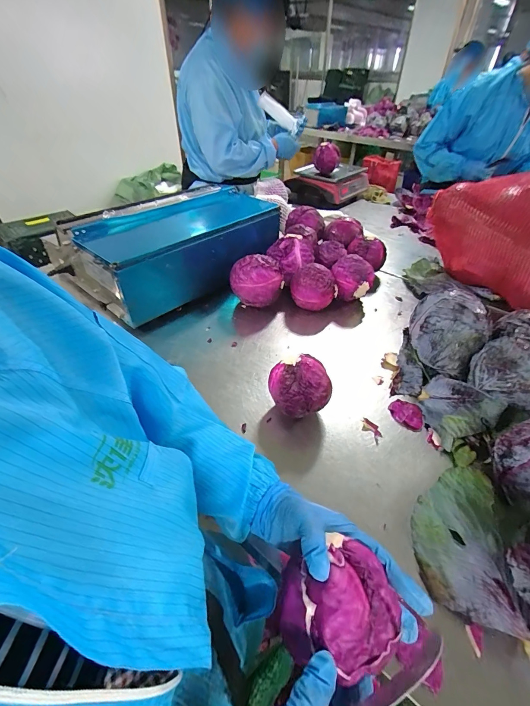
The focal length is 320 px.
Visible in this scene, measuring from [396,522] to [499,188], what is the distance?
2.742ft

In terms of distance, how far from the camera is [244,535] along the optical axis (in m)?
0.381

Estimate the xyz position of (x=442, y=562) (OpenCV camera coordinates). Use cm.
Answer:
(20.9, 24.7, 38.3)

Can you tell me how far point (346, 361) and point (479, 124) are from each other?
1.339m

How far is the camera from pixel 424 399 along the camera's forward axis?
0.584 meters

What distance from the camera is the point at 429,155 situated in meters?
1.337

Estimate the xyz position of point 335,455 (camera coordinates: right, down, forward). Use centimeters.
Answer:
(11.2, 16.2, 51.1)

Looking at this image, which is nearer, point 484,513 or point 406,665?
point 406,665

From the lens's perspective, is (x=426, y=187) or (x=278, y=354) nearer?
(x=278, y=354)

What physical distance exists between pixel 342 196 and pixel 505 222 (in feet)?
2.622

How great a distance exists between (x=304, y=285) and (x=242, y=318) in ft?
0.555

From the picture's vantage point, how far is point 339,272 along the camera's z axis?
811 mm

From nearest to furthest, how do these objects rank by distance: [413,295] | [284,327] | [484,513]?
[484,513]
[284,327]
[413,295]

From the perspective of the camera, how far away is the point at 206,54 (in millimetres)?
1094

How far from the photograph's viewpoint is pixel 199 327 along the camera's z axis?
765 mm

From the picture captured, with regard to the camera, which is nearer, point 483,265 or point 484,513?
point 484,513

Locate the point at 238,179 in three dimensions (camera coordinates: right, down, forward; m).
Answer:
(-0.106, -0.684, 1.282)

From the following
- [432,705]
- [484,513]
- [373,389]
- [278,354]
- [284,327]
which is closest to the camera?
[432,705]

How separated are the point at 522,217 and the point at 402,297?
0.303m

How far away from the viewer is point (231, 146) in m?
1.191

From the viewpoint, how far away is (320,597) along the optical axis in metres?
0.261

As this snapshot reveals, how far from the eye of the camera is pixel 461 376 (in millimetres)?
576

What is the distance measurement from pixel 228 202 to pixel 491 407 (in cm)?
82.9
